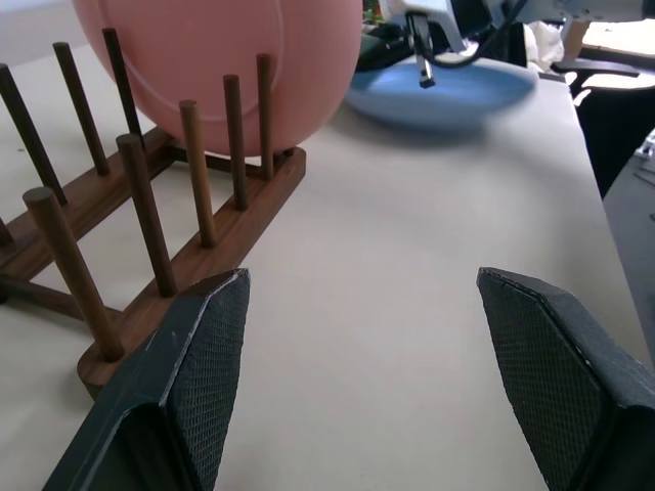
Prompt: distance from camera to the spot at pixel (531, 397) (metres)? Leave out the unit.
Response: 0.078

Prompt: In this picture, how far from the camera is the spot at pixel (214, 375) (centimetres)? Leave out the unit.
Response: 7.6

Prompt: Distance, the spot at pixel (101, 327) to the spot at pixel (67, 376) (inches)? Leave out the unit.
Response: 1.6

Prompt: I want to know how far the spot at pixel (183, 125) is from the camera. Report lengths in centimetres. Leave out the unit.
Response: 18.4

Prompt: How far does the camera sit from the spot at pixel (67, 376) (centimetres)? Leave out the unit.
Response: 17.8

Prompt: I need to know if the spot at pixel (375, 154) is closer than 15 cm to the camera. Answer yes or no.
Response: No

